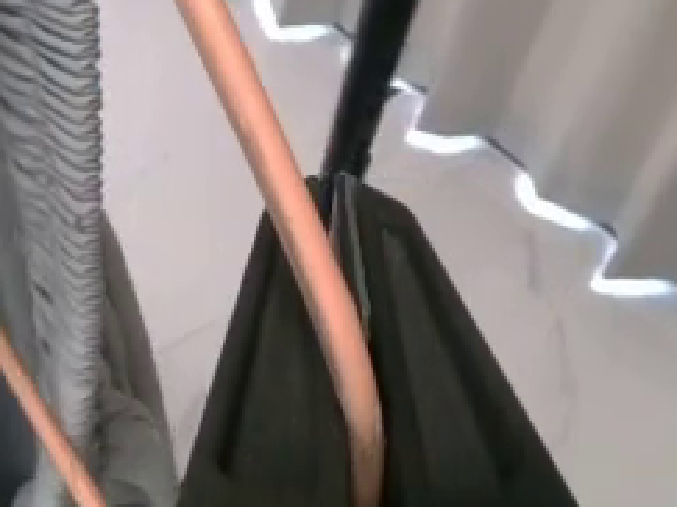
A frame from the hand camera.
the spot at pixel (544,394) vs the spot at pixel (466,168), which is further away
It would be the spot at pixel (466,168).
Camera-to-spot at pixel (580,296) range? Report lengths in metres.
Estimated at 1.47 meters.
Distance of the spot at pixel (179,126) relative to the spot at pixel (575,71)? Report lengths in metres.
approx 0.66 meters
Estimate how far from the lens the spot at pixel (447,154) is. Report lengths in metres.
Maybe 1.63 meters.
